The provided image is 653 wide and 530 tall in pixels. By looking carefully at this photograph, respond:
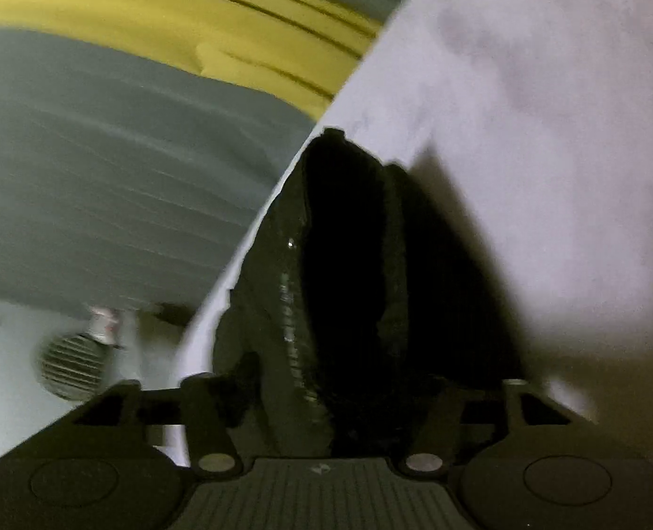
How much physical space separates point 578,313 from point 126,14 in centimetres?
109.8

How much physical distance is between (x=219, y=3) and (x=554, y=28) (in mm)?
886

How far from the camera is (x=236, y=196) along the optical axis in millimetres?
1225

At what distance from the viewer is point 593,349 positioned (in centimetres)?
11.2

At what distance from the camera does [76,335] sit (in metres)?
1.69

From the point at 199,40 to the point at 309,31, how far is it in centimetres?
30.3

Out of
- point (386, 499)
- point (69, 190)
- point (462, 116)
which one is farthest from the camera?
point (69, 190)

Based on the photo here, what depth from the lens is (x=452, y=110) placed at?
0.729 feet

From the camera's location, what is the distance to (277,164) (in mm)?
1136

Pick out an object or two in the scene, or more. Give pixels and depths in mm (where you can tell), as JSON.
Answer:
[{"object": "blanket", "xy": [552, 146], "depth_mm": 150}, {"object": "pants", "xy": [344, 264]}]

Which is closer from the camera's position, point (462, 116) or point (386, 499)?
point (386, 499)

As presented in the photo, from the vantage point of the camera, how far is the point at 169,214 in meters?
1.24

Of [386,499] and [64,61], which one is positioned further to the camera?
[64,61]

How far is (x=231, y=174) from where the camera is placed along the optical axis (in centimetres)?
114.8

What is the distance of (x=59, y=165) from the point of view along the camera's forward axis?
96.8cm

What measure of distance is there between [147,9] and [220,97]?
363mm

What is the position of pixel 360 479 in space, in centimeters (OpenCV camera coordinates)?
(0.6, 3.7, 5.2)

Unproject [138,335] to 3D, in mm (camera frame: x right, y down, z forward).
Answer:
(-839, 313, 1386)
